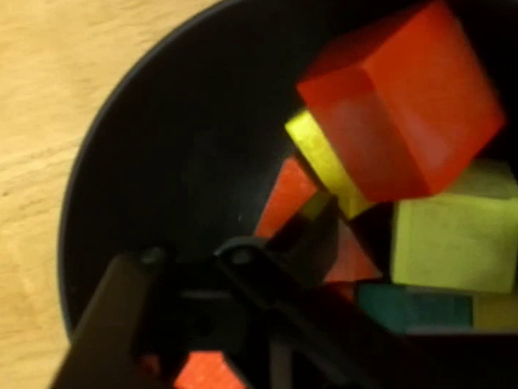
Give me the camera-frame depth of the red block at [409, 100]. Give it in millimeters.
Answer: The depth is 125 mm.
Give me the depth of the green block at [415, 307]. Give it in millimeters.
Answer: The depth is 158 mm.
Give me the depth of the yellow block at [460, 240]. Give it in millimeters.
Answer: The depth is 145 mm.
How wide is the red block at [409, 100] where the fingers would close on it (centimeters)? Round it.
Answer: I'd say 4 cm.
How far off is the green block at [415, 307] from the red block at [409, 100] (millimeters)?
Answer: Around 67 mm.
